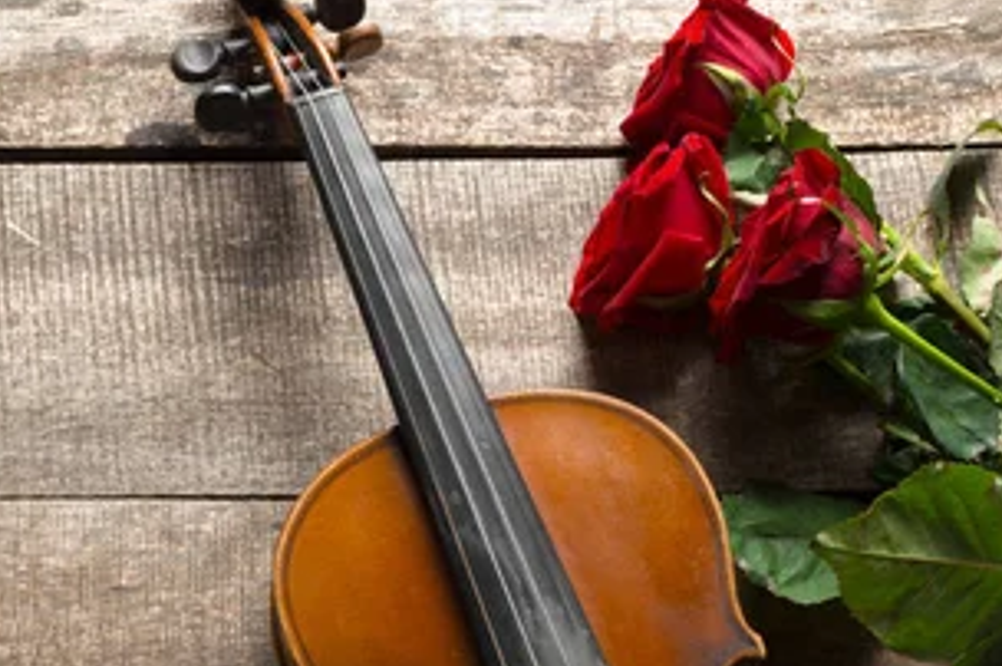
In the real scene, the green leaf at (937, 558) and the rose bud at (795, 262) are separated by 12.8 cm, point to point.
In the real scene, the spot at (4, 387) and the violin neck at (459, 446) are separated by 20.9 cm, point to point.
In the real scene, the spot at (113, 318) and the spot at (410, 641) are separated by 21.6 cm, point to point.
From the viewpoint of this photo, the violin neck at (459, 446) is 109.7 cm away.
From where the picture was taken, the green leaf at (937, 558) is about 108.1 cm away.
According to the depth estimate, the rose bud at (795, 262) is 112.6 cm from the camera.
